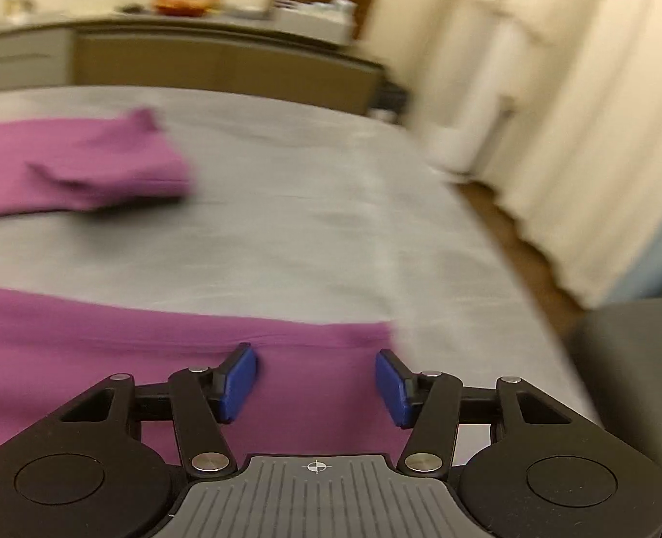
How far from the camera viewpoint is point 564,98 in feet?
3.803

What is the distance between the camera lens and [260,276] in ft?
0.698

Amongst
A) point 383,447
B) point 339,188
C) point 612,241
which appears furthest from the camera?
point 612,241

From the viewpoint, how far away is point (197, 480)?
0.175ft

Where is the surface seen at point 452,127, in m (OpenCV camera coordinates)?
(0.529, -0.621, 1.434)

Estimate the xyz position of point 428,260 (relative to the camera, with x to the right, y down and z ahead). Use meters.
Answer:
(0.076, -0.007, 0.278)

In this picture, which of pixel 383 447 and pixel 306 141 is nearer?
pixel 383 447

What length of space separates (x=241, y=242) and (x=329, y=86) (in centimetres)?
119.9

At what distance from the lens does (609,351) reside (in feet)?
1.539

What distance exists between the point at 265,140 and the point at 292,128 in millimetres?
54

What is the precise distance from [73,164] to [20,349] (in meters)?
0.143

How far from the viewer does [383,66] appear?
1.243 metres

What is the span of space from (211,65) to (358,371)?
1.256 metres

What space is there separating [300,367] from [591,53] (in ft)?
5.421

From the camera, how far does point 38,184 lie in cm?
19.3

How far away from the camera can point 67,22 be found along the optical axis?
790 mm

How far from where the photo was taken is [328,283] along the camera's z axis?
226 mm

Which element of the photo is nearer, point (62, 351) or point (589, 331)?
point (62, 351)

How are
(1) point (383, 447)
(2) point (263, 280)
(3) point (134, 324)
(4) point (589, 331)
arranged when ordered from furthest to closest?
(4) point (589, 331)
(2) point (263, 280)
(3) point (134, 324)
(1) point (383, 447)

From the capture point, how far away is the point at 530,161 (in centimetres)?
137.8

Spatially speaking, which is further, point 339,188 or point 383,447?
point 339,188

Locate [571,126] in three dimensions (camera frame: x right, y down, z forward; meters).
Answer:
(1.004, -0.603, 1.180)

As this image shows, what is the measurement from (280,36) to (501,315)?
121.9 cm
